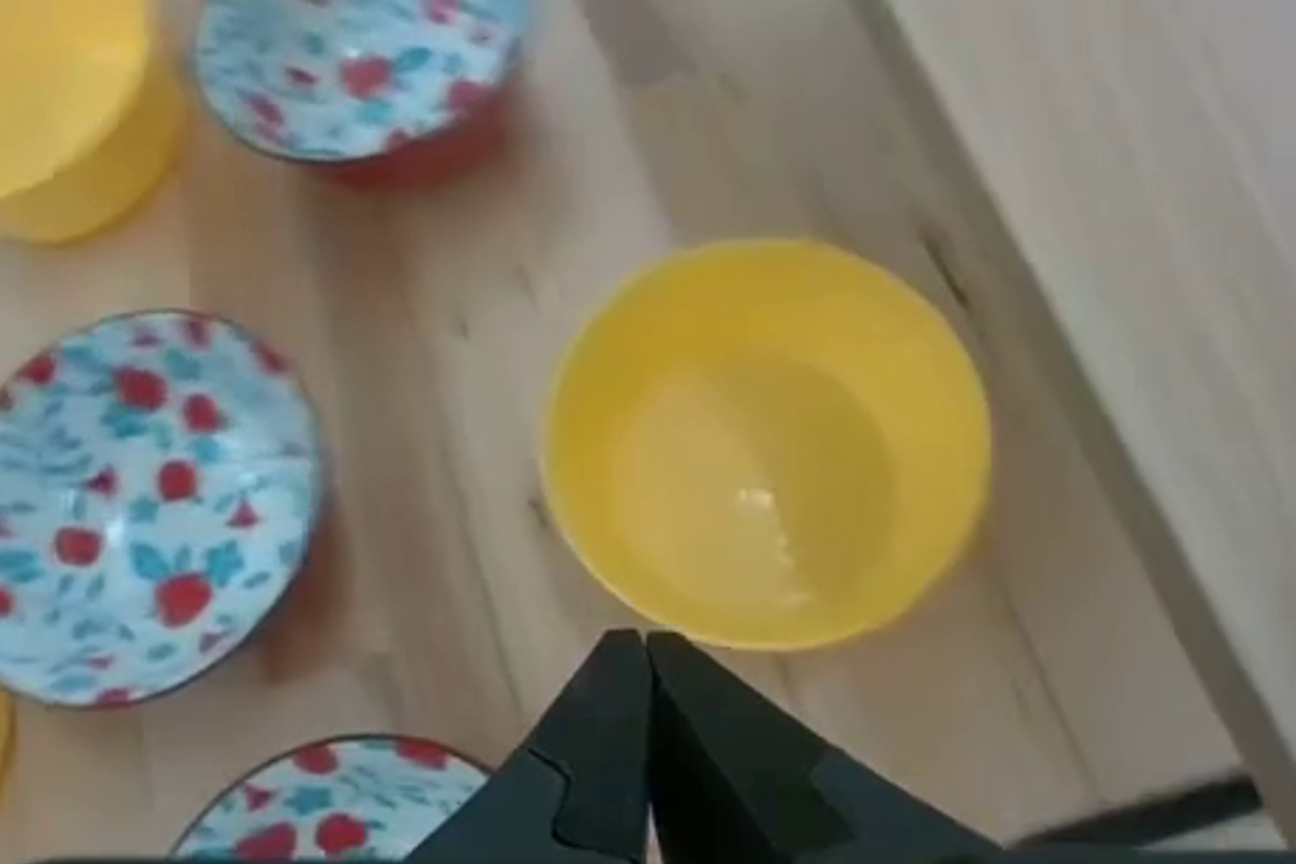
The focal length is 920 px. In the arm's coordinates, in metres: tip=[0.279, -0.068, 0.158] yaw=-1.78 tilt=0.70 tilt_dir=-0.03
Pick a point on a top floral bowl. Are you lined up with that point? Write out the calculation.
Top floral bowl: at (340, 72)
Spot straight below the gripper: (675, 754)
Offset right in the image: about -0.117 m
Offset up in the image: about 0.252 m
Image right, in the arm's axes = (cos(yaw), sin(yaw)) = (cos(-1.78), sin(-1.78)) = (-0.208, -0.978)
Image up, in the arm's axes = (-sin(yaw), cos(yaw)) = (0.978, -0.208)
Move = offset right * image right + offset up * image up = -0.117 * (-0.208, -0.978) + 0.252 * (0.978, -0.208) = (0.271, 0.062) m
Goal = tip + move = (0.279, -0.068) + (0.271, 0.062) = (0.550, -0.006) m
Distance to move = sqrt(0.271^2 + 0.062^2) = 0.278 m
Lined up (within 0.02 m)? 0.278 >= 0.02, so no
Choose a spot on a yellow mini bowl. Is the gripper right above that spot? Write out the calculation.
Yellow mini bowl: at (21, 108)
Spot straight below the gripper: (675, 754)
Offset right in the image: about -0.253 m
Offset up in the image: about 0.253 m
Image right, in the arm's axes = (cos(yaw), sin(yaw)) = (cos(-1.78), sin(-1.78)) = (-0.208, -0.978)
Image up, in the arm's axes = (-sin(yaw), cos(yaw)) = (0.978, -0.208)
Move = offset right * image right + offset up * image up = -0.253 * (-0.208, -0.978) + 0.253 * (0.978, -0.208) = (0.300, 0.195) m
Goal = tip + move = (0.279, -0.068) + (0.300, 0.195) = (0.579, 0.127) m
Distance to move = sqrt(0.300^2 + 0.195^2) = 0.358 m
Lined up (within 0.02 m)? 0.358 >= 0.02, so no
